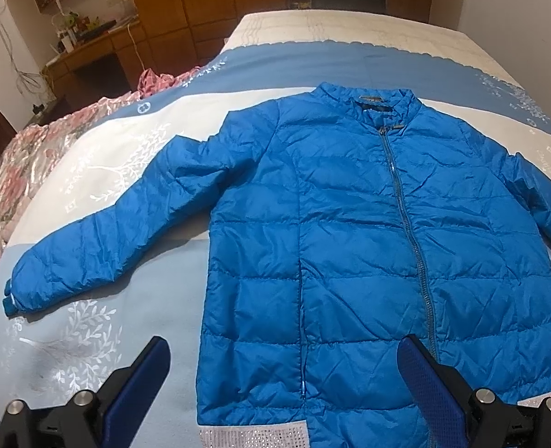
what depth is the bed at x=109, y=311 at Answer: about 304 mm
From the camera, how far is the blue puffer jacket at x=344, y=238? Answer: about 288 mm
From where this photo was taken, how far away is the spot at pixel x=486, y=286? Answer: about 240 mm
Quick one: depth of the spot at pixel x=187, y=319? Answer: about 285 mm
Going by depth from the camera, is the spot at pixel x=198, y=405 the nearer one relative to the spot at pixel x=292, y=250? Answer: yes
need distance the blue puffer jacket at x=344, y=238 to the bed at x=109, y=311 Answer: about 300 mm
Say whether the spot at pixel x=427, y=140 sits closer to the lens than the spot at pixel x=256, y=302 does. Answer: no
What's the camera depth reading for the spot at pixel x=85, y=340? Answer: about 282 mm
